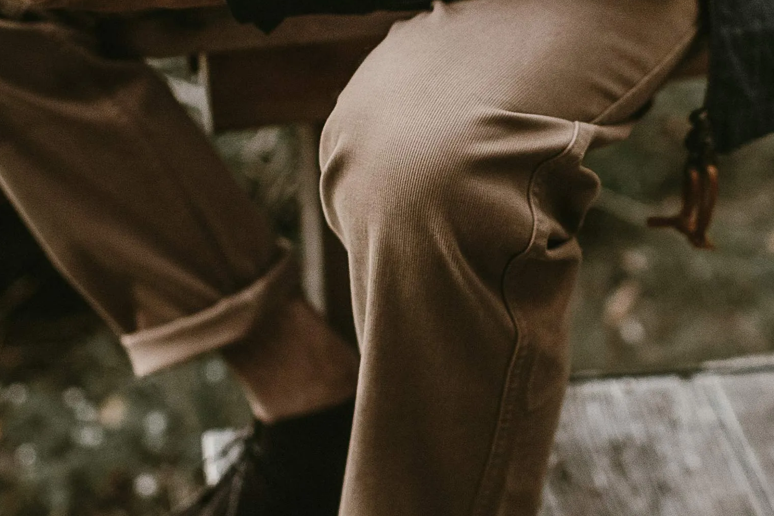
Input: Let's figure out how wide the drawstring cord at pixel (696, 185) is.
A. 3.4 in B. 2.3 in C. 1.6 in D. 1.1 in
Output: D
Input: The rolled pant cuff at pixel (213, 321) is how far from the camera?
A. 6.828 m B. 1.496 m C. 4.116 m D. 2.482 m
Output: B
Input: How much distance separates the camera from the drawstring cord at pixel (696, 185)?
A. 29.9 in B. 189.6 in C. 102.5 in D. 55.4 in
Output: D
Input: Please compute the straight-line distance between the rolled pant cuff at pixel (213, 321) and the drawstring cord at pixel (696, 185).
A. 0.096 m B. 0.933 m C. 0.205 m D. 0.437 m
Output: D
